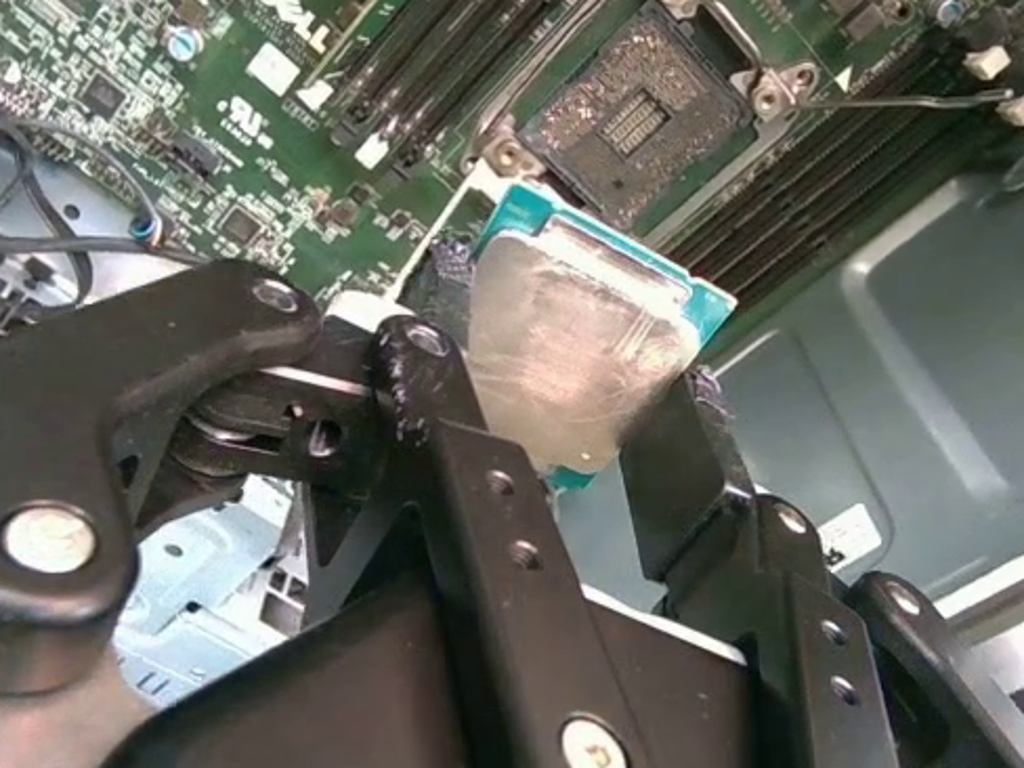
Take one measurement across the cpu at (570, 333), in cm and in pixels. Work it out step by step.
Real size ≈ 4.2 cm
Endpoints: (473, 255), (652, 398)
Size in pixels = √((652 − 473)² + (398 − 255)²) = 229 px
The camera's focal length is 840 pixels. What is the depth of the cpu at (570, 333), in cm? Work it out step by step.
Depth = focal length × real size ÷ size in pixels = 840 × 4.2 ÷ 229 = 15.4 cm
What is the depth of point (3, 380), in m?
0.071
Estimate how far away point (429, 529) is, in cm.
8.4
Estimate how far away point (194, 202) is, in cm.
29.0
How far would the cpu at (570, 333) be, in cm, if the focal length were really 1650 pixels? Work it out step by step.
Depth = focal length × real size ÷ size in pixels = 1650 × 4.2 ÷ 229 = 30.3 cm
